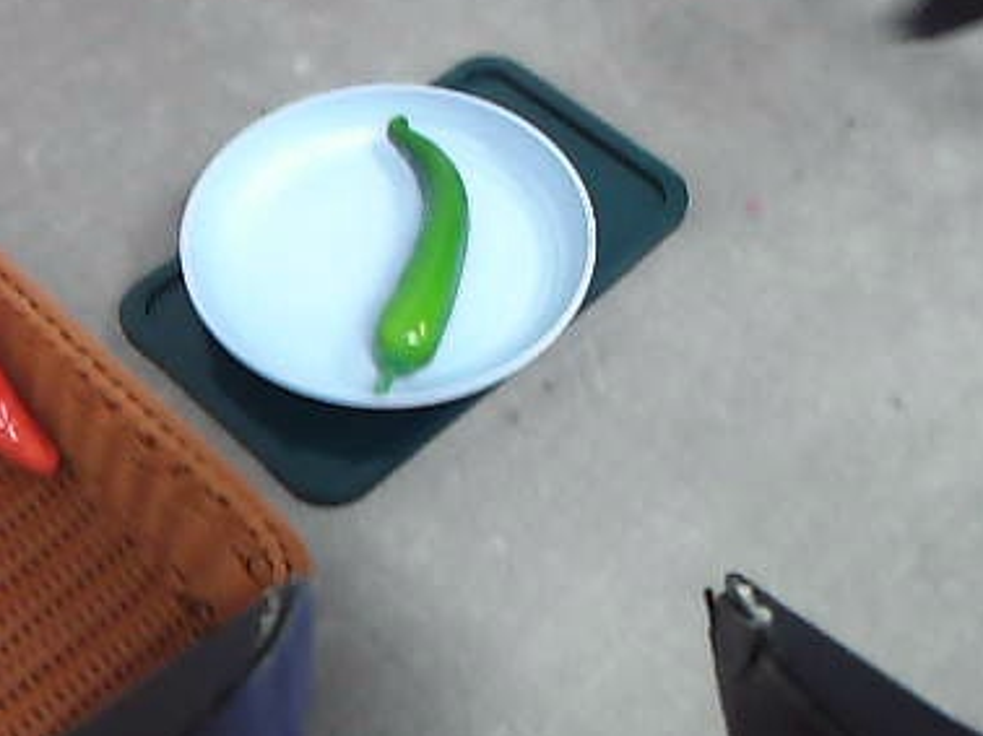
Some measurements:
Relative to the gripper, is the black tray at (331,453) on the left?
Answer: yes
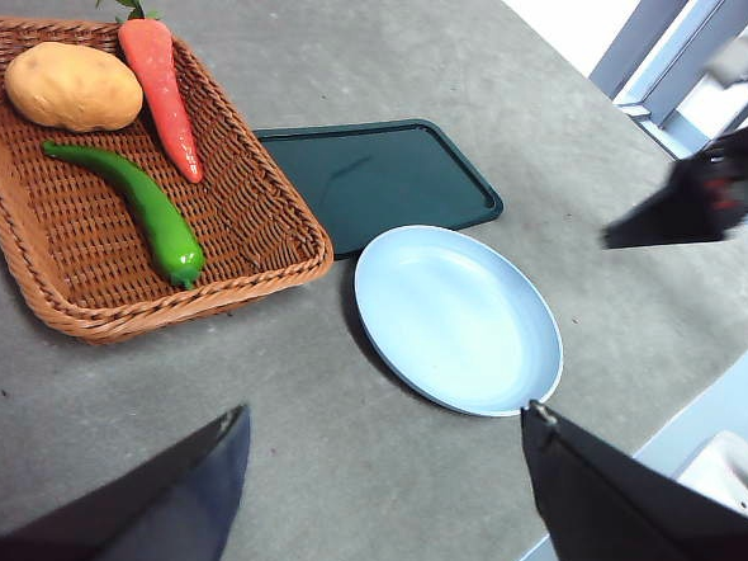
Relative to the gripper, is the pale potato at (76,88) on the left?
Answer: yes
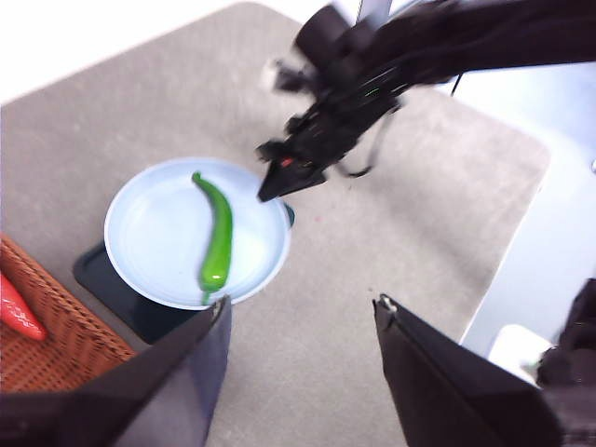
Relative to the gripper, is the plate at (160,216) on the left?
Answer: yes
